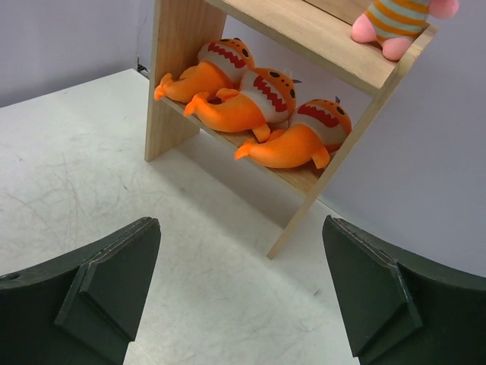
**Question:** Should the end effector go left or right so it's aligned with the upper-centre striped doll located at (393,23)?
**Answer:** right

**Question:** Distance from the jaw tips to the upper-centre striped doll located at (393,23) along the approach axis? Give it in mm. Digits only.
**Answer:** 364

